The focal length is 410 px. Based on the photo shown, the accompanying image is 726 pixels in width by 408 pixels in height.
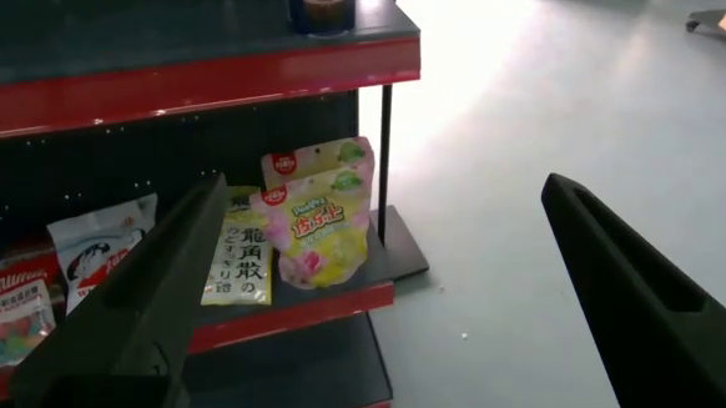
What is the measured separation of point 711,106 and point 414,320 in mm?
2103

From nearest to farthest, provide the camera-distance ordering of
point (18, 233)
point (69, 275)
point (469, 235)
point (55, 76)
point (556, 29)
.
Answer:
point (55, 76), point (69, 275), point (18, 233), point (469, 235), point (556, 29)

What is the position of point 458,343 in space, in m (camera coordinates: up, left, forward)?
(-0.416, -0.283, 1.225)

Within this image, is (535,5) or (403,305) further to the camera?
(535,5)

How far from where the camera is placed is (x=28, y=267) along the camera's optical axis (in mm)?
635

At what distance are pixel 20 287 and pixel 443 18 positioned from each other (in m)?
2.89

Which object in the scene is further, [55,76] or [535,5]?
[535,5]

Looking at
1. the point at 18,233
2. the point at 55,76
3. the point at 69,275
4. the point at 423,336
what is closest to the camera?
the point at 55,76

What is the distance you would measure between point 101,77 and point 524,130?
77.03 inches

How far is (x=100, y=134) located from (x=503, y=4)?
3114mm

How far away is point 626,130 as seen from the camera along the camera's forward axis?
202.4 cm

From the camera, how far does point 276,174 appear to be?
0.60 meters

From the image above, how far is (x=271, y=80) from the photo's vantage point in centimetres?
36.0

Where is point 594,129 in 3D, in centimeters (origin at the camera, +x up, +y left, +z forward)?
(36.6, -113.0, 202.1)

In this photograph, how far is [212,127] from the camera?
744 millimetres

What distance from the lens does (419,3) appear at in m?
3.04

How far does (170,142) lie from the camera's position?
2.434 ft

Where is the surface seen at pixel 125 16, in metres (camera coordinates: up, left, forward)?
(0.197, 0.249, 0.418)

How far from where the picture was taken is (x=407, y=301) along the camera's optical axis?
131.0cm

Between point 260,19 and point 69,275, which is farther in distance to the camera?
point 69,275

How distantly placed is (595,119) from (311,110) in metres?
1.83

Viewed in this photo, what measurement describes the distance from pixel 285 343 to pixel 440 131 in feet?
4.25

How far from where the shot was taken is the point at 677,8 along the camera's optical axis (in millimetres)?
3126
